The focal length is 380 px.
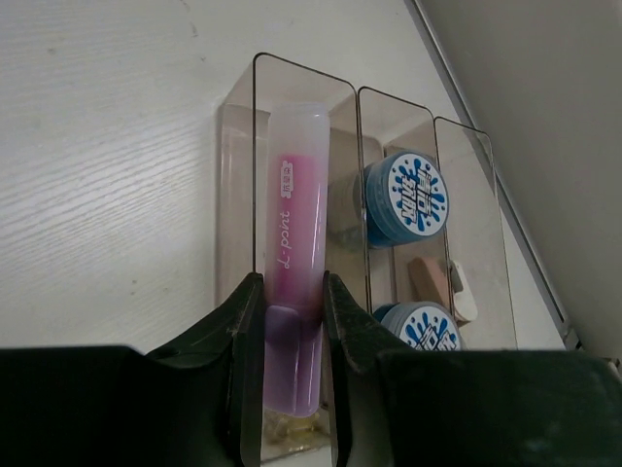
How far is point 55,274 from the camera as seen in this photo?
0.669 ft

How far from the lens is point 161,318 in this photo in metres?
0.229

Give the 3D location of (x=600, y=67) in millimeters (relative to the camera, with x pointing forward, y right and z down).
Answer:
(382, 291, -174)

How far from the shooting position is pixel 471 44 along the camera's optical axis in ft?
1.497

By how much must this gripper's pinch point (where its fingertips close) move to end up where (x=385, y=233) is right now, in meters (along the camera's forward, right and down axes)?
(0.110, 0.055, -0.020)

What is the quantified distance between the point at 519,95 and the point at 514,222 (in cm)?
15.4

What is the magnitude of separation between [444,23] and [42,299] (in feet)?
1.652

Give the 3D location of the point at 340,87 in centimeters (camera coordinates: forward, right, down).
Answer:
(25.9, 1.8, -10.4)

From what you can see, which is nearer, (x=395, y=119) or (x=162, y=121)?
(x=162, y=121)

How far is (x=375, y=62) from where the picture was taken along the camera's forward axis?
0.374 meters

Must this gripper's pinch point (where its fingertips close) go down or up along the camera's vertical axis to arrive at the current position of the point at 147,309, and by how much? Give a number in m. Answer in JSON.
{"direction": "down", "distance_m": 0.026}

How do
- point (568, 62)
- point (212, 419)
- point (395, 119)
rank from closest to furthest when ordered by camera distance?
1. point (212, 419)
2. point (395, 119)
3. point (568, 62)

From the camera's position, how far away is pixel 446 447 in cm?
2.9

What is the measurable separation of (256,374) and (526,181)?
0.486m

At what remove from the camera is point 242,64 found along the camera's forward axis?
11.41 inches

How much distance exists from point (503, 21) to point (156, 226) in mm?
432

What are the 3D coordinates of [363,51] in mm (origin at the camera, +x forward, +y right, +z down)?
(367, 49, -182)

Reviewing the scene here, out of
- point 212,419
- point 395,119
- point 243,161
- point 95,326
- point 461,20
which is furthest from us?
point 461,20

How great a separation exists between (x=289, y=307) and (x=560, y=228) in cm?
47.4

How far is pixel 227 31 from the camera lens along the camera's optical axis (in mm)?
289

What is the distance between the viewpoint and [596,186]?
43.1cm

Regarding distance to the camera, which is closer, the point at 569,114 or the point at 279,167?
the point at 279,167

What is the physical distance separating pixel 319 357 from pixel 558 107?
0.437 m

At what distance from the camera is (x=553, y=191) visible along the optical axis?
1.529 feet

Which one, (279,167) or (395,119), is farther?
(395,119)

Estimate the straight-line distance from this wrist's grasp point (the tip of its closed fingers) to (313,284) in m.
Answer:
0.015

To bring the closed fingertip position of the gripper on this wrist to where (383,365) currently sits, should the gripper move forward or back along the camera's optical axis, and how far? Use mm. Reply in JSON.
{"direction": "back", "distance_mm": 111}
